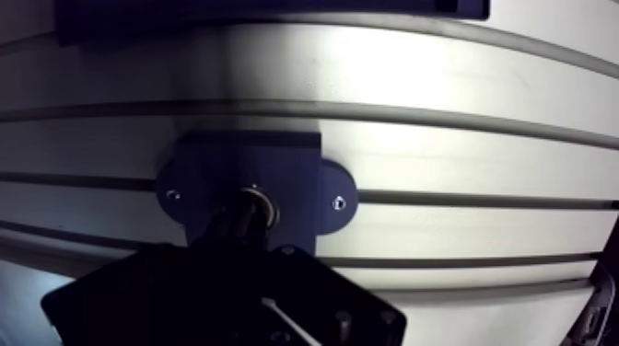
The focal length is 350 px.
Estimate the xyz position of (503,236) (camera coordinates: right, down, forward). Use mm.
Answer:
(136, 38, 214)

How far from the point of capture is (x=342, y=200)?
0.196 meters

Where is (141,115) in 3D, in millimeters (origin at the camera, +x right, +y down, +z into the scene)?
(-96, -39, 188)

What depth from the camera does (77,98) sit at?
0.594 ft

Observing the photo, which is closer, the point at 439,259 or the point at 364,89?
the point at 364,89

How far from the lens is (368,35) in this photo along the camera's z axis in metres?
0.163

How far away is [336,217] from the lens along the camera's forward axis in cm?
19.9

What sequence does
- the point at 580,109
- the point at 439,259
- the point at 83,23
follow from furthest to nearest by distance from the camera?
the point at 439,259, the point at 580,109, the point at 83,23

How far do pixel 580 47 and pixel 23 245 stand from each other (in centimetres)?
45.3

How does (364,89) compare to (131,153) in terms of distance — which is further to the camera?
(131,153)

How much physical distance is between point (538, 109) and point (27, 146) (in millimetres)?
342

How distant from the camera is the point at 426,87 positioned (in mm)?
174

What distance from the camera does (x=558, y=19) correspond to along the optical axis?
14.9 centimetres

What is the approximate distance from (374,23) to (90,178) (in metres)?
0.204

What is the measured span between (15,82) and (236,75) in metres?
0.166

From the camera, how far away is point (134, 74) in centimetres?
17.5

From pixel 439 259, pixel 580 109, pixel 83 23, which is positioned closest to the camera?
pixel 83 23

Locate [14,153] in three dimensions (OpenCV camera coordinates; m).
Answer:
(-0.221, -0.022, 0.200)

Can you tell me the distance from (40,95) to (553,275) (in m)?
0.406

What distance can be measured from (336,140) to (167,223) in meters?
0.122

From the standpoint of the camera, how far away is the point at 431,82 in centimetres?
17.2

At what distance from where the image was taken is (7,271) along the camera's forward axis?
9.56 inches

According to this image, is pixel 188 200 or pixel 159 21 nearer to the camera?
pixel 159 21
